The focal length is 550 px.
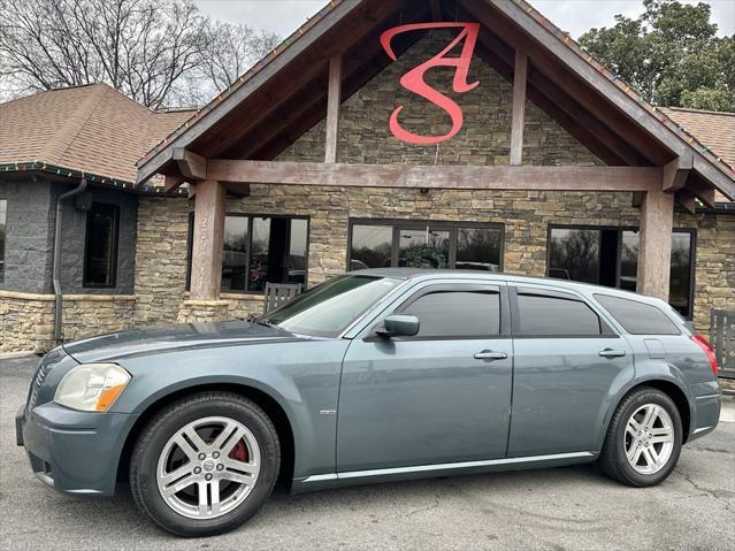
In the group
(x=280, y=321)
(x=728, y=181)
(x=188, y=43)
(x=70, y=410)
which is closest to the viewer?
(x=70, y=410)

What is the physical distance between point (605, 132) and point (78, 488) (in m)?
7.98

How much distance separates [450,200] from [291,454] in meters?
7.49

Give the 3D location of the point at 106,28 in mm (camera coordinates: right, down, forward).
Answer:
(-13403, -12694, 28047)

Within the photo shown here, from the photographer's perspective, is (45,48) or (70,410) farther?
(45,48)

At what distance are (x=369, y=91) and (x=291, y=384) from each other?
8387 mm

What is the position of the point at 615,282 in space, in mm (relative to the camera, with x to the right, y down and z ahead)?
(4423, 123, 9727)

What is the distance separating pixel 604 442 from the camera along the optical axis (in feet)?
13.0

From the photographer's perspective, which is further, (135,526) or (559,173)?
(559,173)

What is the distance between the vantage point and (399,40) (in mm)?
9914

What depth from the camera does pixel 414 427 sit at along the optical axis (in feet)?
11.1

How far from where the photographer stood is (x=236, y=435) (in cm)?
309

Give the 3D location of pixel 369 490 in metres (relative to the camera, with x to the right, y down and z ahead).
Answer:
(0.02, 1.48, 3.76)

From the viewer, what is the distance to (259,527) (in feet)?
10.3

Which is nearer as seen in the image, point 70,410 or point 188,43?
point 70,410

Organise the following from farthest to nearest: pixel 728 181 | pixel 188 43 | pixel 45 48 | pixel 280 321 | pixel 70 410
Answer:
pixel 188 43, pixel 45 48, pixel 728 181, pixel 280 321, pixel 70 410

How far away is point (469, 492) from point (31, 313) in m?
8.67

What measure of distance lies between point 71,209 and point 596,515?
31.5ft

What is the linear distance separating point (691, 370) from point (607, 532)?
1640mm

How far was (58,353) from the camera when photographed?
10.9ft

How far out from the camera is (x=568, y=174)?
725 centimetres

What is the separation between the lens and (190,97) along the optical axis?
31.6 meters

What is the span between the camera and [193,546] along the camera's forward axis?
2.89 metres
